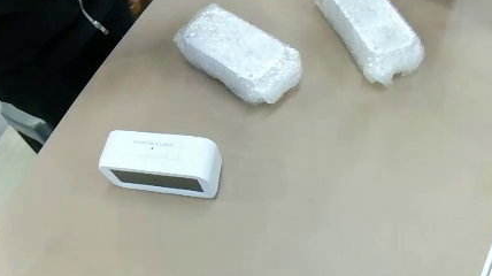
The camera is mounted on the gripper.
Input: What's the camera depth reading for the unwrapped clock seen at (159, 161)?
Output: 45 centimetres
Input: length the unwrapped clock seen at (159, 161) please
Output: 14 centimetres
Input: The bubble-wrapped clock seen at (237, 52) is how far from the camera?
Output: 51 centimetres
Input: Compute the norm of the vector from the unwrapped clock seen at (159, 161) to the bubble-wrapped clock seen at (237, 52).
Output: 18 centimetres
